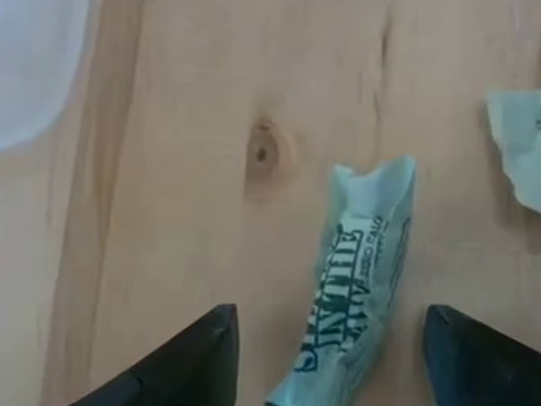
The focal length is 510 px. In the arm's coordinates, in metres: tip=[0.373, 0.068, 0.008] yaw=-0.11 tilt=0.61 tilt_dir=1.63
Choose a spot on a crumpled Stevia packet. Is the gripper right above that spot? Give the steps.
Crumpled Stevia packet: at (350, 293)
Spot straight below the gripper: (335, 327)
Error right in the picture ≈ 0.003 m
Error up in the picture ≈ 0.006 m
Picture right, in the arm's axes = (cos(yaw), sin(yaw)) = (cos(-0.11), sin(-0.11)) = (0.994, -0.110)
Picture up, in the arm's axes = (-sin(yaw), cos(yaw)) = (0.110, 0.994)
Move = error right * picture right + error up * picture up = 0.003 * (0.994, -0.110) + 0.006 * (0.110, 0.994) = (0.004, 0.006) m
Goal = tip + move = (0.373, 0.068) + (0.004, 0.006) = (0.377, 0.074) m
Distance to move = sqrt(0.004^2 + 0.006^2) = 0.007 m
Lined up (within 0.02 m)? 0.007 < 0.02, so yes
